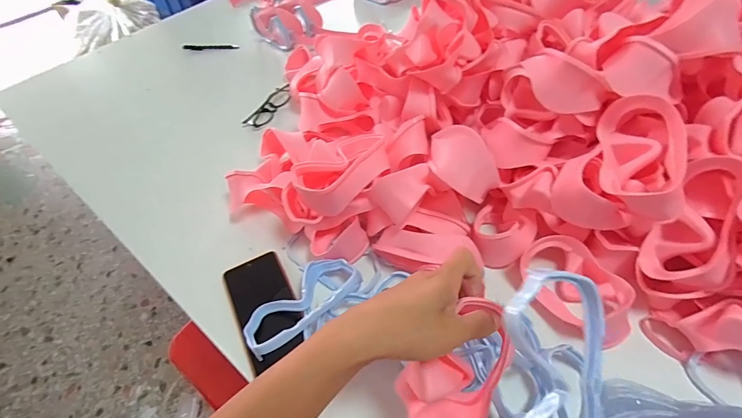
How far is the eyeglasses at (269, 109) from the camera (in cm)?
78.9
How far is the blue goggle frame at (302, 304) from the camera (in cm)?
47.0
